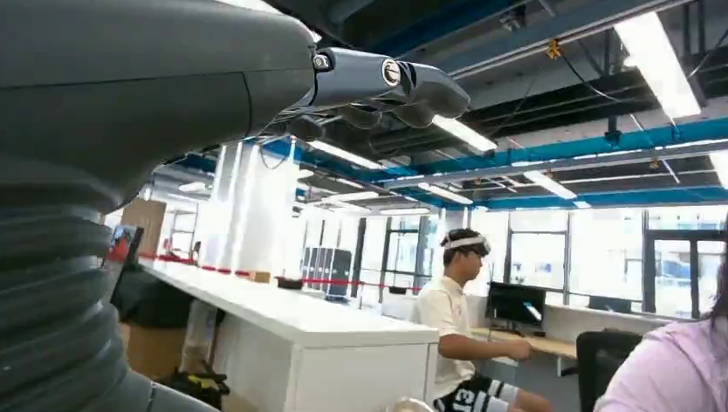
- distance from the spot at (394,372) to the spot at (154,313)?
A) 0.65 metres
B) 0.44 metres
- A
- Compare the depth of the spot at (394,372) and the spot at (623,343); which is closer to the camera?
A) the spot at (394,372)
B) the spot at (623,343)
- A
- Report the depth value at the spot at (384,383).
A) 1.32 metres
B) 0.41 metres
C) 2.36 metres
D) 0.74 metres
- B
- Quick one: the spot at (154,313) nearer the lens than the spot at (333,359)?
A) No
B) Yes
- A
- How far does the spot at (333,359) sit from the spot at (384,383)?
A) 0.19 metres
B) 0.12 metres
C) 0.08 metres
D) 0.30 metres
- C
